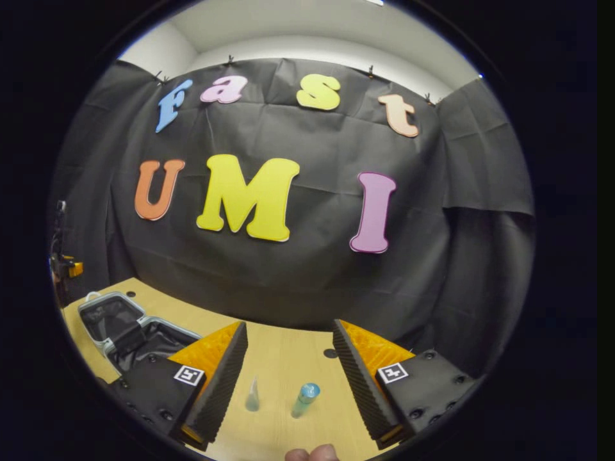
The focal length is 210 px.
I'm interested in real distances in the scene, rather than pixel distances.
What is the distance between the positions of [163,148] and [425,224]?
1139 millimetres

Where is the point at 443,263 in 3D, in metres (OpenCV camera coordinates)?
(0.596, 0.157, 0.725)

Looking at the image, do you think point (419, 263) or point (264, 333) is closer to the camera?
point (264, 333)

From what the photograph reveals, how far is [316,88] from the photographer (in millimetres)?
652

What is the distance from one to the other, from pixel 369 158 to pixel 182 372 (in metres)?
0.766

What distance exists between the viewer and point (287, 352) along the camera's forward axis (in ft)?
1.677

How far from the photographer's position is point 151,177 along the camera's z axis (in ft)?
2.049

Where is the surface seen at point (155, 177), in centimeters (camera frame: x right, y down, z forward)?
(-61.0, -25.5, 62.7)

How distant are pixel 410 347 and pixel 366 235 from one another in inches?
27.54

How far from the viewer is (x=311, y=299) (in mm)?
672

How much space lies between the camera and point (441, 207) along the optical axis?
0.722m

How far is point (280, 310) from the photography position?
0.673 m

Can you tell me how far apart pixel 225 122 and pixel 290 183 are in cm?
39.8

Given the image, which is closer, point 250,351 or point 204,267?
point 250,351

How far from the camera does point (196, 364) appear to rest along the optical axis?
68 millimetres

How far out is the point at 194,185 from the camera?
25.32 inches

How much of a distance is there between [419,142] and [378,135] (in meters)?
0.199

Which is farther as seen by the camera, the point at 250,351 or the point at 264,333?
the point at 264,333

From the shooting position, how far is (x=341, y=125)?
665 mm

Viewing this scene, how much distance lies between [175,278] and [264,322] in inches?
15.74

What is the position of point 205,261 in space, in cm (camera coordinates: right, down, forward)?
(-36.3, 12.6, 65.4)
